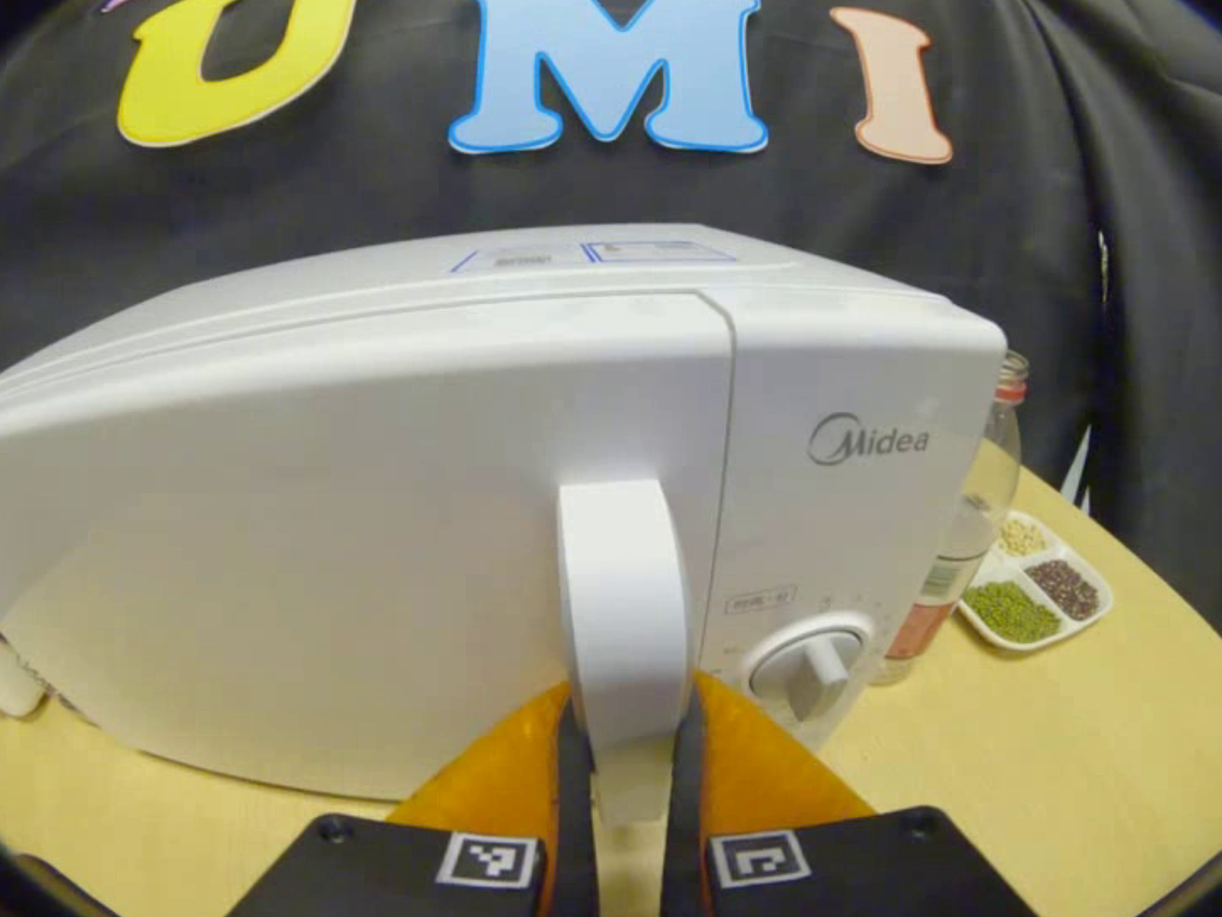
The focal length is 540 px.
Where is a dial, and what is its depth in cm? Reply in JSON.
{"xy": [811, 667], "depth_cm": 14.0}
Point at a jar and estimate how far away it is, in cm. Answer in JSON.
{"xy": [971, 517], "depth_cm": 21.0}
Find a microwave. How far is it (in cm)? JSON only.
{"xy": [495, 520], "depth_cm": 10.5}
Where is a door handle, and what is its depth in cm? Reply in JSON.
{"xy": [623, 607], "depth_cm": 8.9}
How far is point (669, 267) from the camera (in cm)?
13.6
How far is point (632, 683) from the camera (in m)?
0.09
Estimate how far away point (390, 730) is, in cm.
14.3
